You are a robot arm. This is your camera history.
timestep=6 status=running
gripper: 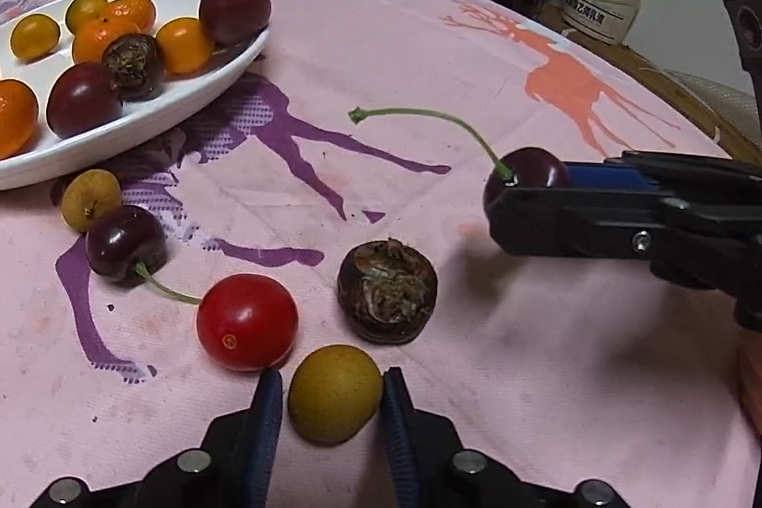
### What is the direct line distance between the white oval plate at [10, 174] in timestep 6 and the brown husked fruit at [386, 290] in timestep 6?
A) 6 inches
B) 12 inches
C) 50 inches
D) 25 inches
A) 6 inches

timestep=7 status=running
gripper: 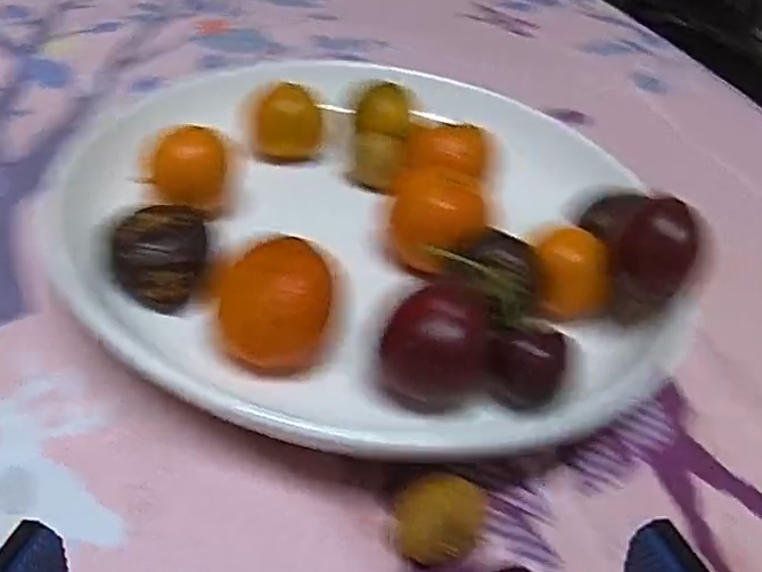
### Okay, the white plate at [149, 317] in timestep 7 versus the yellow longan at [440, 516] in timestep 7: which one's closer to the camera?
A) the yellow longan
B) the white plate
A) the yellow longan

